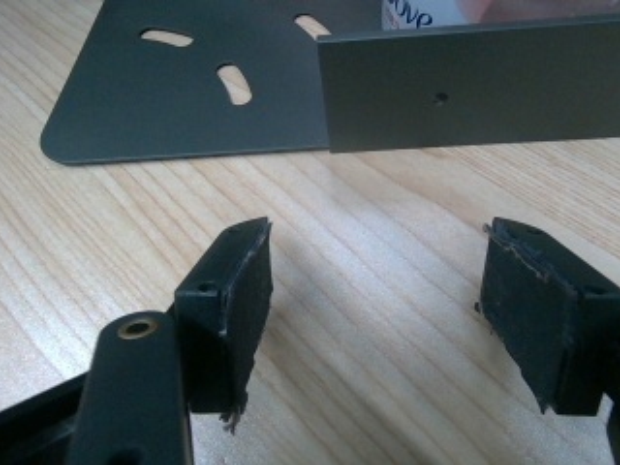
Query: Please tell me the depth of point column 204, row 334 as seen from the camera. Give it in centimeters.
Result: Approx. 6.6 centimeters.
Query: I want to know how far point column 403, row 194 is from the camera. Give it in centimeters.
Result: Approx. 12.6 centimeters.
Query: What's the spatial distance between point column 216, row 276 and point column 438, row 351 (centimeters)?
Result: Approx. 6.0 centimeters.
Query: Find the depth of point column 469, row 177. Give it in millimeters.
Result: Approx. 126 millimeters.
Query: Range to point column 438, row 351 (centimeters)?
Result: Approx. 10.2 centimeters.
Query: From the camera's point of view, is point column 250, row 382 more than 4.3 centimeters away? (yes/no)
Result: Yes.
